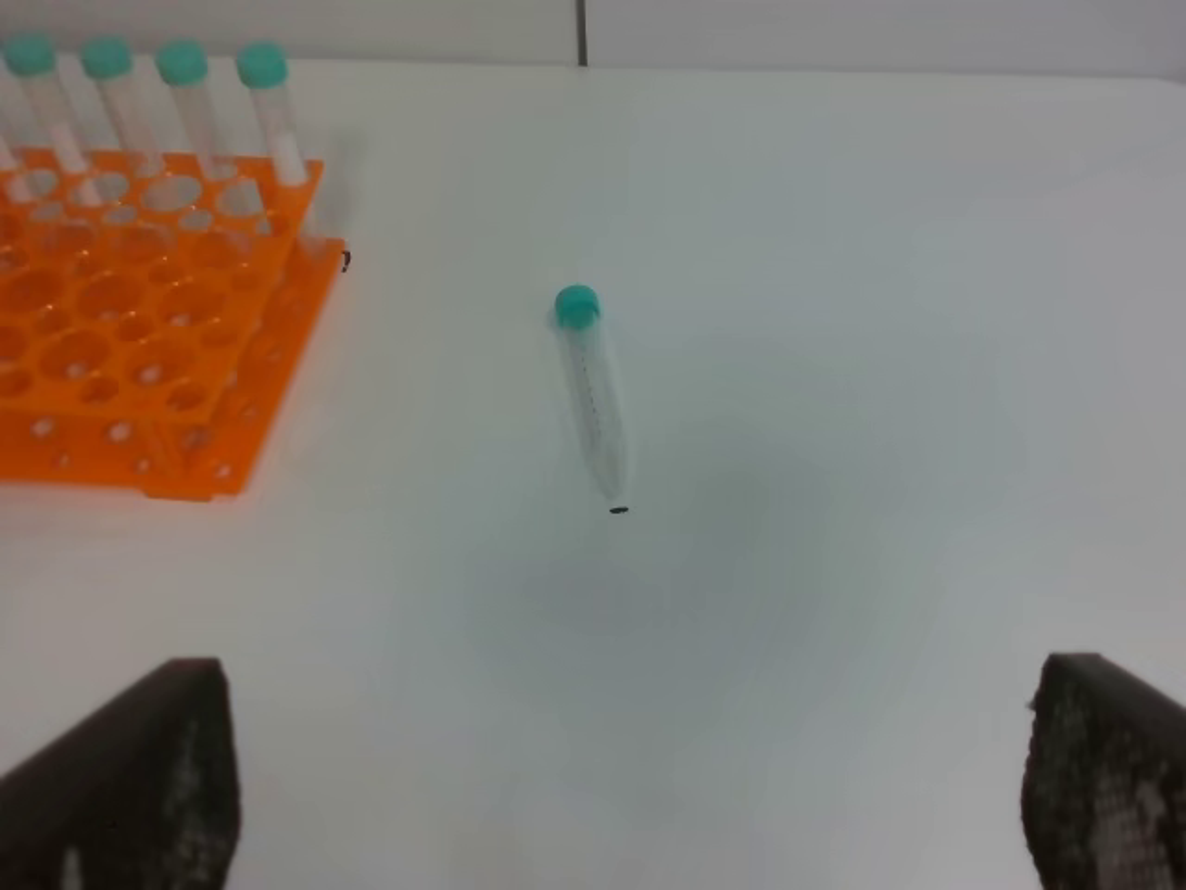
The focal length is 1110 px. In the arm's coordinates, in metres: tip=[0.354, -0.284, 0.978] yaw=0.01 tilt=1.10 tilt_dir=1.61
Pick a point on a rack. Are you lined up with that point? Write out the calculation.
Rack: at (130, 355)
Spot straight below the gripper: below the picture
Gap right in the picture ≈ -0.205 m
Gap up in the picture ≈ 0.280 m
Picture right, in the arm's axes = (cos(yaw), sin(yaw)) = (cos(0.01), sin(0.01)) = (1.000, 0.010)
Picture up, in the arm's axes = (-sin(yaw), cos(yaw)) = (-0.010, 1.000)
Move = gap right × picture right + gap up × picture up = -0.205 × (1.000, 0.010) + 0.280 × (-0.010, 1.000) = (-0.208, 0.278) m
Goal = tip + move = (0.354, -0.284) + (-0.208, 0.278) = (0.146, -0.006) m
Distance to move = √((-0.208)² + 0.278²) = 0.347 m
Lined up (within 0.02 m)? 0.347 ≥ 0.02, so no
